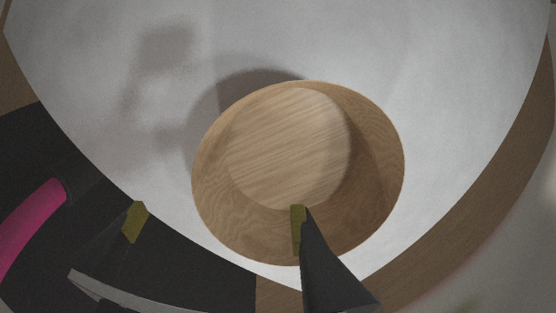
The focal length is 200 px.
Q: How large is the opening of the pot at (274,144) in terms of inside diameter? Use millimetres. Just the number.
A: 179
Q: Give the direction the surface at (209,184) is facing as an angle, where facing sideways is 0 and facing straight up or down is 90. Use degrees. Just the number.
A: 8
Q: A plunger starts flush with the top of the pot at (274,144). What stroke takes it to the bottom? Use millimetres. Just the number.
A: 83
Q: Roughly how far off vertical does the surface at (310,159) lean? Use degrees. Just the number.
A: 90
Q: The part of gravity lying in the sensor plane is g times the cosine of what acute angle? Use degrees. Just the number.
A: 66
